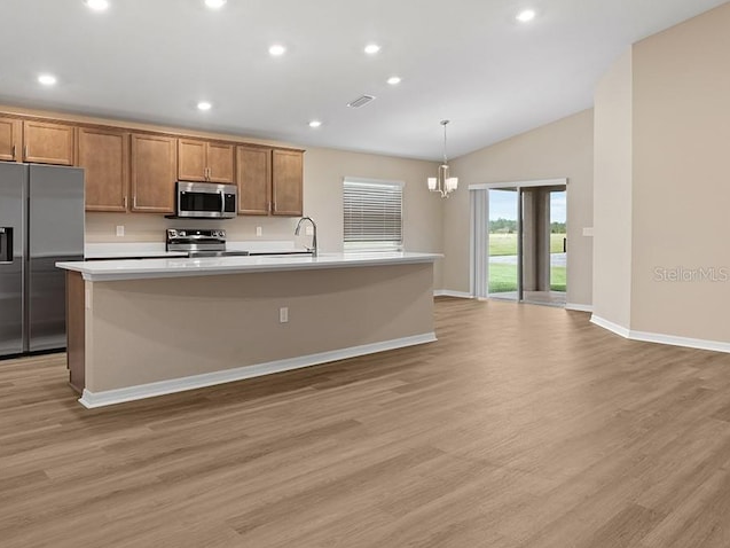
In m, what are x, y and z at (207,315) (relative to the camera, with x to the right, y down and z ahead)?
(-1.13, 0.30, 3.96)

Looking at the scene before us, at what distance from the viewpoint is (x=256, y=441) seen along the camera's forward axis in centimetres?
283

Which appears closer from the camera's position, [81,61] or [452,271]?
[81,61]

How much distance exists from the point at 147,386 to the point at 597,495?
279 cm

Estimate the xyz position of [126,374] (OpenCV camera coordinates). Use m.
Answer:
(-1.55, 0.65, 3.59)

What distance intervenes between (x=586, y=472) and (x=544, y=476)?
20 cm

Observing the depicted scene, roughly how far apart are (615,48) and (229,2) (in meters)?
3.97

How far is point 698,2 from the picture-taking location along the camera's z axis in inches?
190

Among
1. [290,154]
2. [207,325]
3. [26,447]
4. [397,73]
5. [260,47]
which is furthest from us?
[290,154]

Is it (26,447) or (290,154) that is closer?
(26,447)

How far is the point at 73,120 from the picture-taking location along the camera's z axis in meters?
5.61

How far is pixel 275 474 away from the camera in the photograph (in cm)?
244

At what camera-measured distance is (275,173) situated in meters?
7.14

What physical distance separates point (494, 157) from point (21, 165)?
6769 millimetres

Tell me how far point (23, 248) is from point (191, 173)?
204 centimetres

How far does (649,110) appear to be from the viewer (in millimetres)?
5499

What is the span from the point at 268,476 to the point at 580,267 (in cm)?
677

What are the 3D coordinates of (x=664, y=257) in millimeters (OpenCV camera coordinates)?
(2952, -164, 5453)

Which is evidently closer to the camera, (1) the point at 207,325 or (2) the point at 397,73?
(1) the point at 207,325

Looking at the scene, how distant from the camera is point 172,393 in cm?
372

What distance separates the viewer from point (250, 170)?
689 cm

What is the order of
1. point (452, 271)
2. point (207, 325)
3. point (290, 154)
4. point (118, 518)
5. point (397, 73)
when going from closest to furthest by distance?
point (118, 518) → point (207, 325) → point (397, 73) → point (290, 154) → point (452, 271)

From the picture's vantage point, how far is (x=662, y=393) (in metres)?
3.70
